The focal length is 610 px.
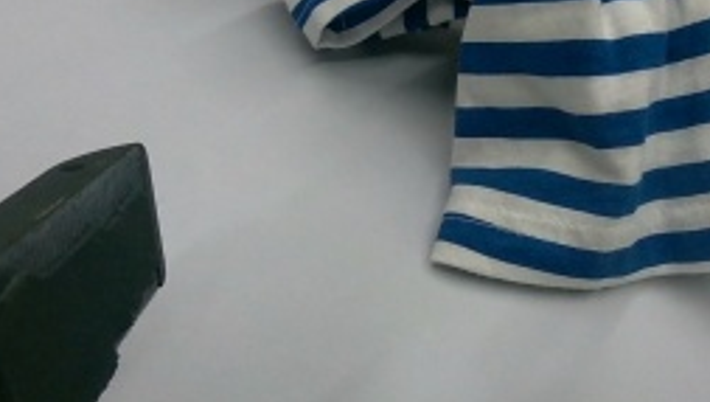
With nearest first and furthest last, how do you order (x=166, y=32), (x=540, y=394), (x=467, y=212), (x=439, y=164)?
(x=540, y=394)
(x=467, y=212)
(x=439, y=164)
(x=166, y=32)

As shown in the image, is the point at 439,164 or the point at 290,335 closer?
the point at 290,335

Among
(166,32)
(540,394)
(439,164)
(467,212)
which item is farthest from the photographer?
(166,32)

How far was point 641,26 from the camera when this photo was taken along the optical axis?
0.14 m

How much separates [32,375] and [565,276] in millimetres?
126

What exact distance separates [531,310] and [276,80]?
0.12 metres

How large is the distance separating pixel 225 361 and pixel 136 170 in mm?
62

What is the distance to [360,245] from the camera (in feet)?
0.54

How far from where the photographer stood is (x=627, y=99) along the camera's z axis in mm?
144

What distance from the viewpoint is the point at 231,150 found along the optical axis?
185 millimetres

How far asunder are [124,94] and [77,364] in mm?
139

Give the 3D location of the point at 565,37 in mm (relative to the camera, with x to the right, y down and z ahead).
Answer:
(52, -40, 145)

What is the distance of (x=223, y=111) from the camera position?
198 millimetres

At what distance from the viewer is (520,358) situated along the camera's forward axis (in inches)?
5.75

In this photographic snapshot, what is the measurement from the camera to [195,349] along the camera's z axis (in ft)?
0.45

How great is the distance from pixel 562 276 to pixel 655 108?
0.171 ft

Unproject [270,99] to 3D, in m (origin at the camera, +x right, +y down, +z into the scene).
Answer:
(-0.028, -0.034, 0.206)

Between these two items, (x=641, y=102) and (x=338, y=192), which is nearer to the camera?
(x=641, y=102)

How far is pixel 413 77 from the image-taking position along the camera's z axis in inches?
9.01

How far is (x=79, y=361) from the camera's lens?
75 millimetres

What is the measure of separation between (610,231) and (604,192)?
0.41 inches

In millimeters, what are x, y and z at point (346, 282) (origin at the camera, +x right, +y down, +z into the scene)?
(-2, 21, 155)
